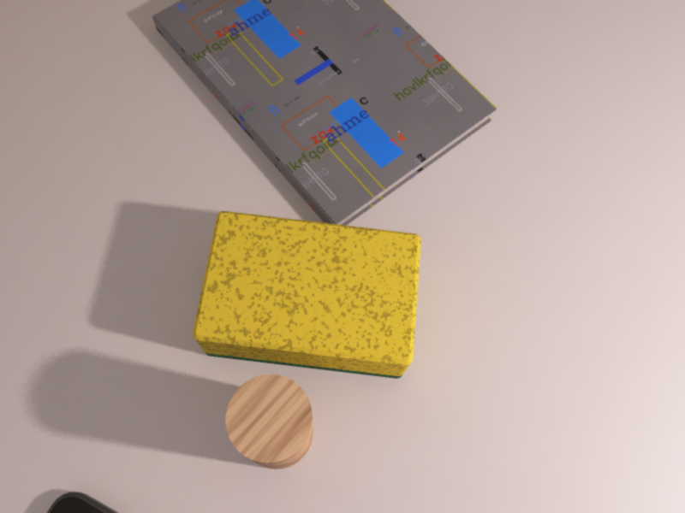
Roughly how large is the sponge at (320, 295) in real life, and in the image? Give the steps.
Actual size ≈ 10.6 cm
Endpoints: (203, 281), (415, 307)
Apparent size = √((415 − 203)² + (307 − 281)²) = 214 px
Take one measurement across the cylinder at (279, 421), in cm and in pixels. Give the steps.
Actual size ≈ 3.6 cm
Endpoints: (226, 421), (312, 421)
Apparent size = 312 − 226 = 86 px
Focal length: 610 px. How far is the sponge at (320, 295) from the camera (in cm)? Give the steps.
Distance = focal length × actual size / apparent size = 610 × 10.6 / 214 = 30.2 cm
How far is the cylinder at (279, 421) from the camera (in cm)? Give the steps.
Distance = focal length × actual size / apparent size = 610 × 3.6 / 86 = 25.5 cm
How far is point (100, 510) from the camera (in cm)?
29.1
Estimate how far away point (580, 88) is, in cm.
40.4
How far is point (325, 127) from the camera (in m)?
0.370
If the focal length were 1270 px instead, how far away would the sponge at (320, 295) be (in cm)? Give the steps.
Distance = focal length × actual size / apparent size = 1270 × 10.6 / 214 = 62.9 cm
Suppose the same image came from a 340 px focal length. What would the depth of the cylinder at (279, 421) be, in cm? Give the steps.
Distance = focal length × actual size / apparent size = 340 × 3.6 / 86 = 14.2 cm
